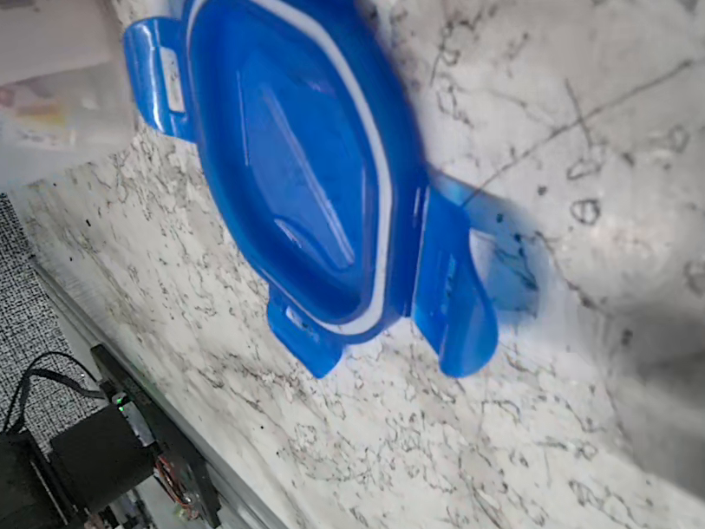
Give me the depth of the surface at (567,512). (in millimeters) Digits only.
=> 119
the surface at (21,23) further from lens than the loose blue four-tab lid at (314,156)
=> Yes
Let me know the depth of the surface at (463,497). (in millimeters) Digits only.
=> 151
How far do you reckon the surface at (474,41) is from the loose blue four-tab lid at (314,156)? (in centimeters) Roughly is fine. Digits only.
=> 6
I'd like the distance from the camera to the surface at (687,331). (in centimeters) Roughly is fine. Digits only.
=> 8
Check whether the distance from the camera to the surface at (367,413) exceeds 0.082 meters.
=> Yes
